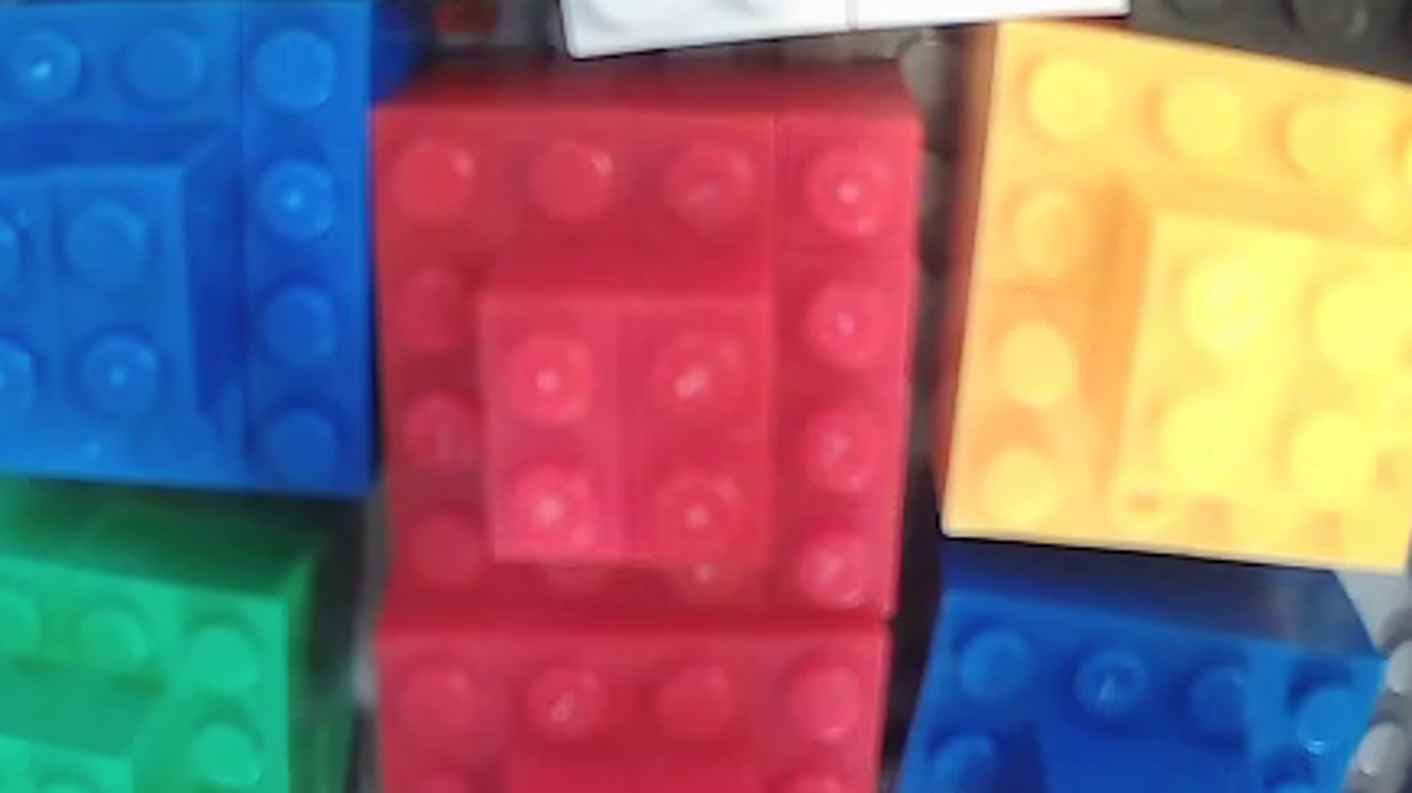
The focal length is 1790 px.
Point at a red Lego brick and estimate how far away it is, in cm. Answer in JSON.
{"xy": [649, 267], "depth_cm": 9.7}
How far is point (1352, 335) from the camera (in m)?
0.089
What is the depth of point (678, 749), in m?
0.113
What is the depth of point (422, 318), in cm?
10.6
